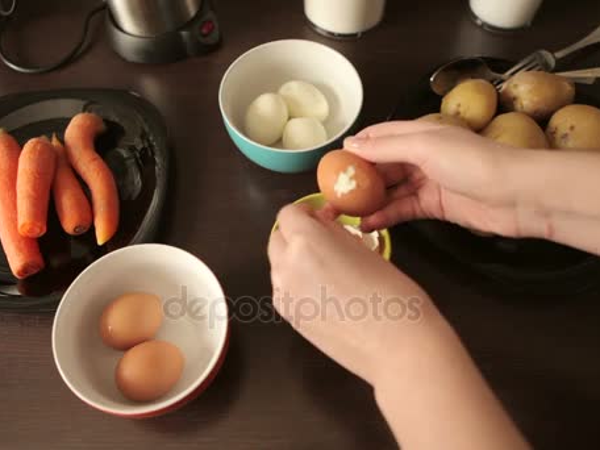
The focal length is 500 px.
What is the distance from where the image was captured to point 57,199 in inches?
29.6

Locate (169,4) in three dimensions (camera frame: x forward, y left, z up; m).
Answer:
(0.85, 0.22, 0.37)

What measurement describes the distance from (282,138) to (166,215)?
216 mm

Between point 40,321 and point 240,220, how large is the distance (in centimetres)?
31

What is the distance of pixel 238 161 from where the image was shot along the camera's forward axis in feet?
2.70

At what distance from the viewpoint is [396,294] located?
504mm

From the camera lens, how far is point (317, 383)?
64 centimetres

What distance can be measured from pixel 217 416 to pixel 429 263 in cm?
35

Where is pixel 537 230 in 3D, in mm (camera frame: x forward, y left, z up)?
(610, -285, -7)

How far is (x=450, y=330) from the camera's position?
500mm

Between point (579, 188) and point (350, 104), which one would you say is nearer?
point (579, 188)

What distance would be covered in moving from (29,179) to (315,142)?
0.42 metres

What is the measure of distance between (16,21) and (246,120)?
1.90 ft

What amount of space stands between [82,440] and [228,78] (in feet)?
1.79

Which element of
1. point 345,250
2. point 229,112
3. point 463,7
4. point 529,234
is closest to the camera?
point 345,250

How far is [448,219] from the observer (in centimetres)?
70

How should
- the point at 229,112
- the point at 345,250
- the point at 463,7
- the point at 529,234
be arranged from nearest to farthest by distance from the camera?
the point at 345,250 < the point at 529,234 < the point at 229,112 < the point at 463,7

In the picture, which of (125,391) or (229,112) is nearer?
(125,391)

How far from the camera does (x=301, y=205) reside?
0.60m

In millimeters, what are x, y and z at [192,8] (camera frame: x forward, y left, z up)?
(897, 192, 386)

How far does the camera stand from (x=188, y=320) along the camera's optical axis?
2.22 ft

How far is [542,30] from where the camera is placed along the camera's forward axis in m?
0.96

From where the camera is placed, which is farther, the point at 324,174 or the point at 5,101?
the point at 5,101
